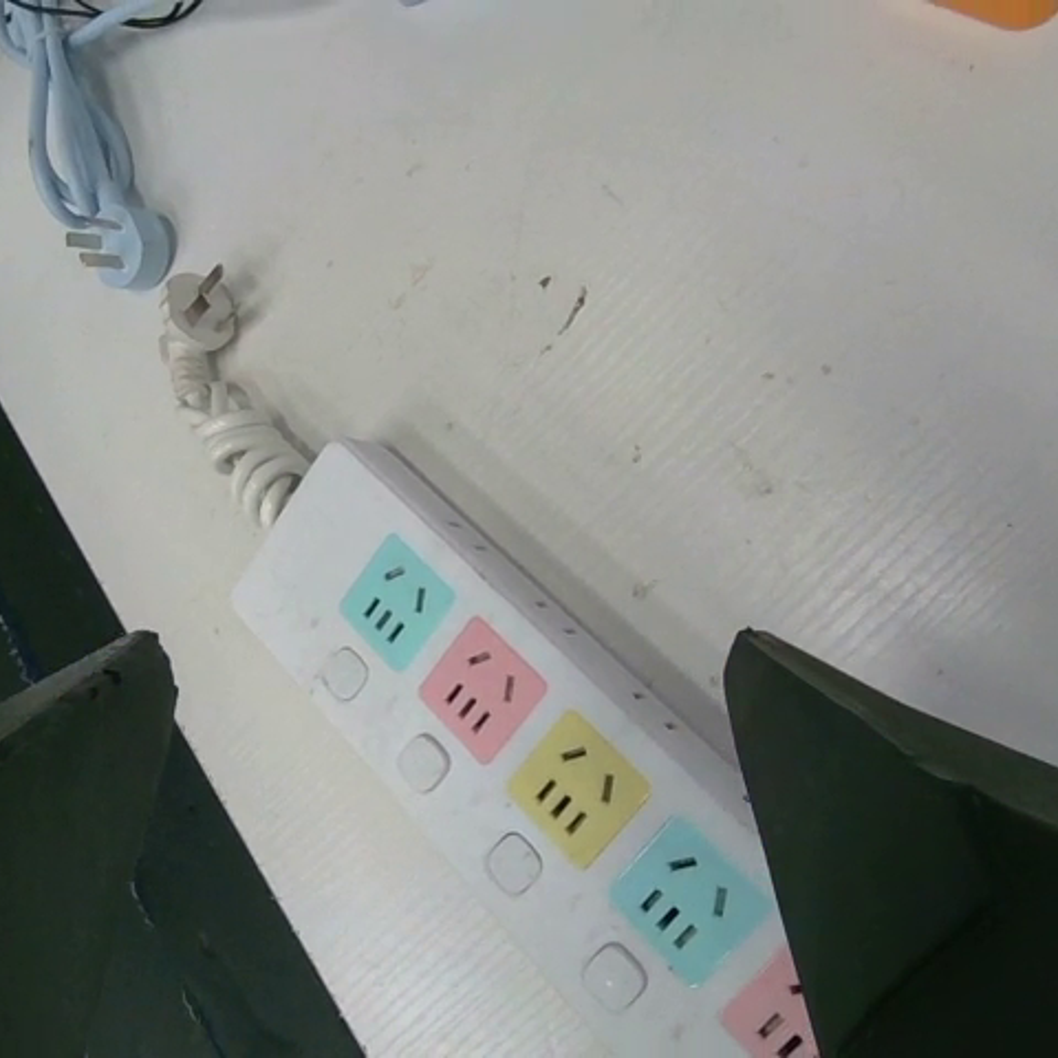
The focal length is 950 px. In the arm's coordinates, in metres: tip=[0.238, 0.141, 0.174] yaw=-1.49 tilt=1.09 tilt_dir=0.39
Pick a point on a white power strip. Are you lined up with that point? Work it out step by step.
White power strip: at (578, 805)
Where the gripper would land if it went straight down: (718, 655)
Error right in the picture ≈ -0.035 m
Error up in the picture ≈ -0.043 m
Picture right, in the arm's axes = (cos(yaw), sin(yaw)) = (cos(-1.49), sin(-1.49)) = (0.081, -0.997)
Picture up, in the arm's axes = (-sin(yaw), cos(yaw)) = (0.997, 0.081)
Move = error right × picture right + error up × picture up = -0.035 × (0.081, -0.997) + (-0.043) × (0.997, 0.081) = (-0.046, 0.031) m
Goal = tip + move = (0.238, 0.141) + (-0.046, 0.031) = (0.192, 0.172) m
Distance to move = √((-0.046)² + 0.031²) = 0.055 m
Lined up (within 0.02 m)? 0.055 ≥ 0.02, so no
